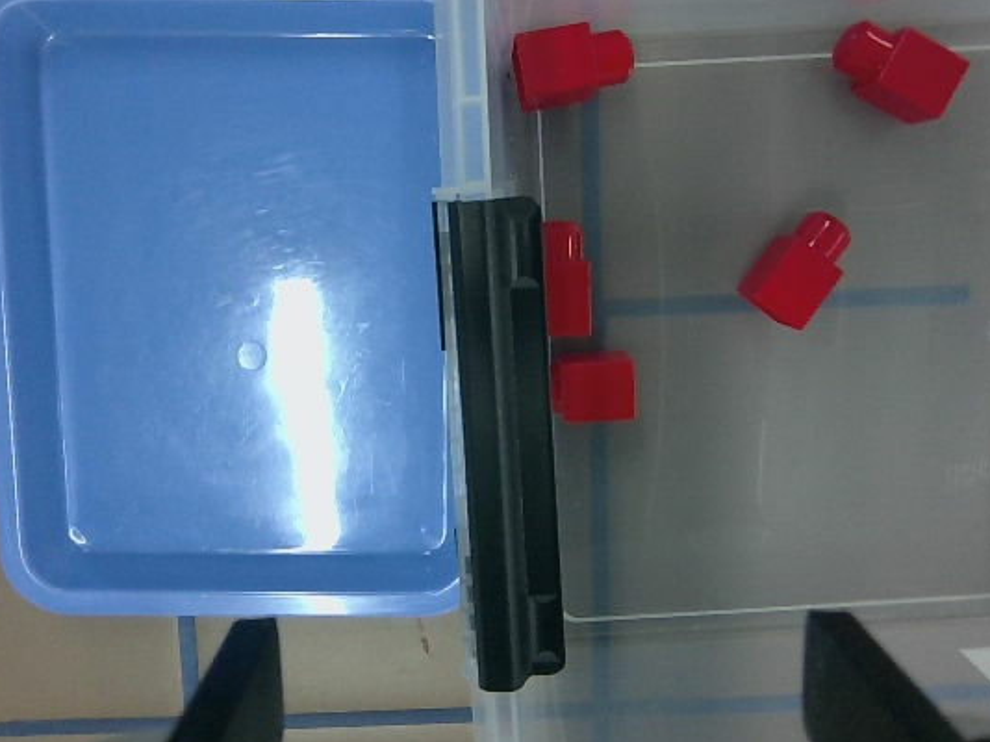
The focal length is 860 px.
L/R of the lid seen at (203,149) w.r.t. gripper: Left.
fingertips → the red block seen at (792,279): 32 centimeters.
the lid seen at (203,149) vertical offset from gripper line, end-effector frame: Up by 12 centimeters.
